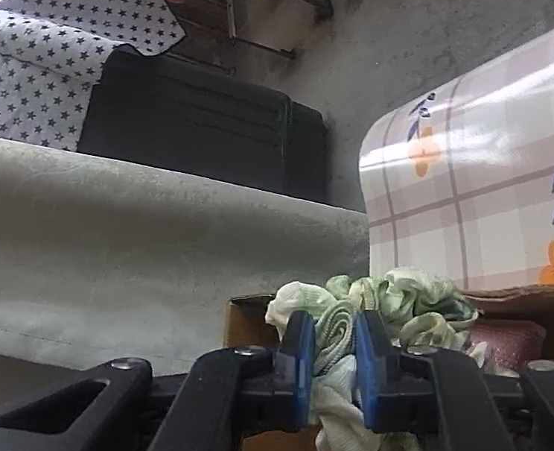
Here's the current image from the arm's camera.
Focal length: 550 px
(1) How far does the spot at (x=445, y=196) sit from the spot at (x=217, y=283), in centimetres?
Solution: 55.7 centimetres
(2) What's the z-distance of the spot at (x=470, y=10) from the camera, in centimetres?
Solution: 99.6 centimetres
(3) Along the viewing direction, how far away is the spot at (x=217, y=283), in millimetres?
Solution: 901 millimetres
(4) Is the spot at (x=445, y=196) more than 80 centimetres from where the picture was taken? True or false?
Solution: false
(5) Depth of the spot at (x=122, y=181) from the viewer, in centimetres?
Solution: 82.7 centimetres
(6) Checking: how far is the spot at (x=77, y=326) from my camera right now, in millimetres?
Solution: 727 millimetres
